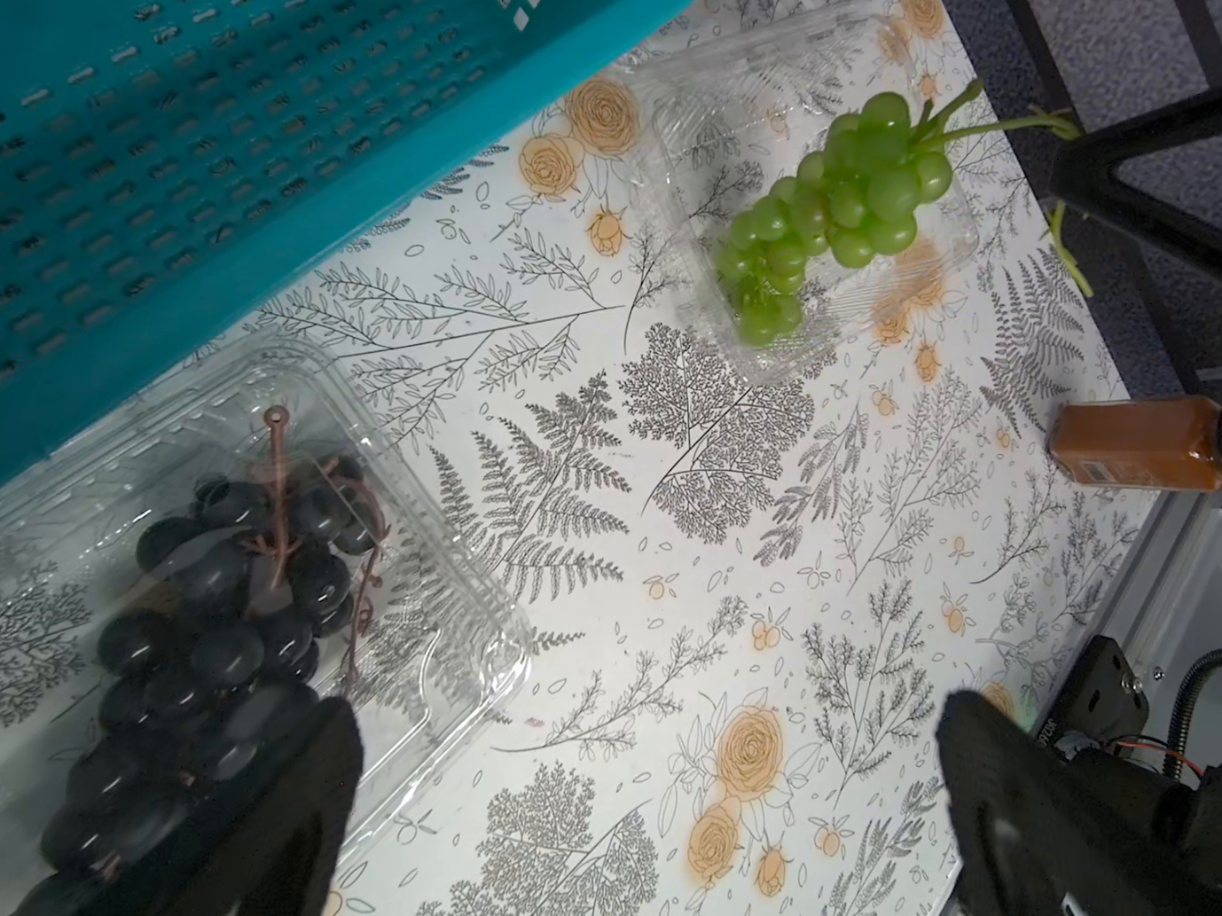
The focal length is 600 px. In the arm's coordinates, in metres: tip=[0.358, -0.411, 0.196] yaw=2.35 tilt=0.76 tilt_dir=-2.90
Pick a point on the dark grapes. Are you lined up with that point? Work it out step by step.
Dark grapes: pixel (223, 589)
Spot straight below the gripper: (461, 576)
Error right in the image ≈ -0.076 m
Error up in the image ≈ 0.006 m (measured in the arm's xy plane; from this camera angle, the point appears below the landing spot)
Image right, in the arm's axes = (cos(yaw), sin(yaw)) = (cos(2.35), sin(2.35)) = (-0.703, 0.711)
Image up, in the arm's axes = (-sin(yaw), cos(yaw)) = (-0.711, -0.703)
Move = error right × image right + error up × image up = -0.076 × (-0.703, 0.711) + 0.006 × (-0.711, -0.703) = (0.049, -0.058) m
Target = tip + move = (0.358, -0.411) + (0.049, -0.058) = (0.407, -0.469) m
Length of the move = √(0.049² + (-0.058)²) = 0.076 m
Lined up (within 0.02 m)? 0.076 ≥ 0.02, so no
